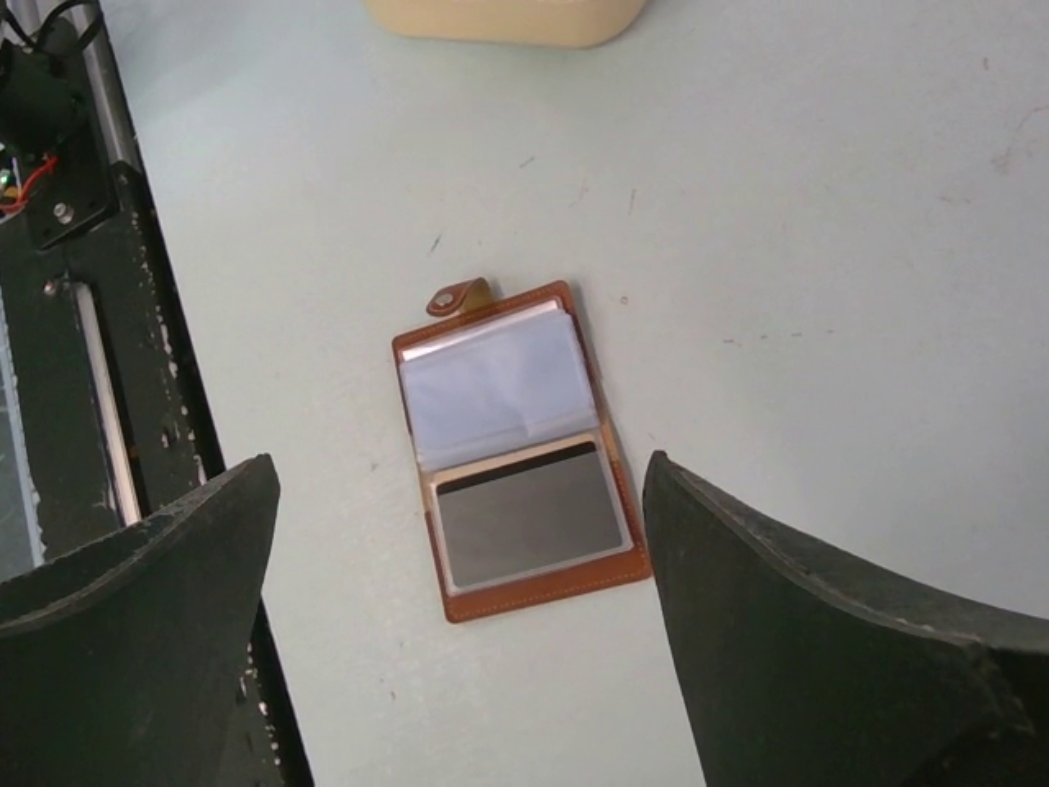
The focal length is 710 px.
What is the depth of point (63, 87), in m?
0.505
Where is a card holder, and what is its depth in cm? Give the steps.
Position in the image: (533, 525)
Edges: (476, 281), (550, 601)
Size in the image = √((550 - 476)² + (601 - 281)²) = 328 px
Real size ≈ 17.2 cm
Distance from the camera = focal length · real size / size in the image = 710 · 17.2 / 328 = 37.2 cm
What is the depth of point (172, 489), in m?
0.423
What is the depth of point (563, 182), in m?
0.401
